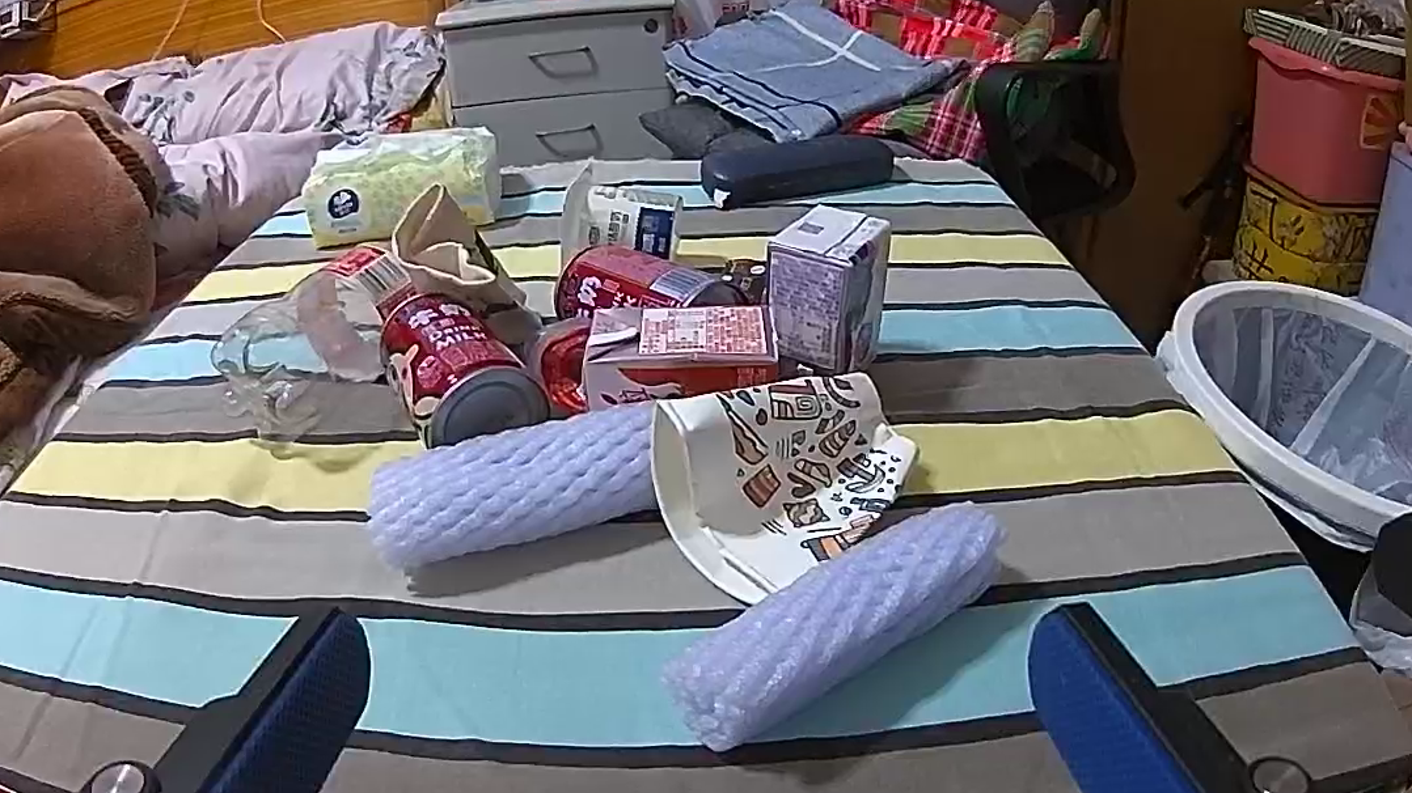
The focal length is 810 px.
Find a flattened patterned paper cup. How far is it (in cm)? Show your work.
Position in the image: (791, 471)
Edges: (659, 511), (910, 467)
Size in pixels = sqrt((910 - 659)^2 + (511 - 467)^2) = 255 px
True size: about 8.8 cm
Depth = focal length * true size / size in pixels = 810 * 8.8 / 255 = 28.0 cm
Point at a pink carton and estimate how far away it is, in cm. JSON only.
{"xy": [679, 353], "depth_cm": 28.7}
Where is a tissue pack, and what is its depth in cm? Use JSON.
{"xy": [397, 170], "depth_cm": 50.8}
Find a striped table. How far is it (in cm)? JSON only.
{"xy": [96, 615], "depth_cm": 23.4}
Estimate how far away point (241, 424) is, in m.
0.34
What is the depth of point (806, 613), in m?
0.21
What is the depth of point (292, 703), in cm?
8.2
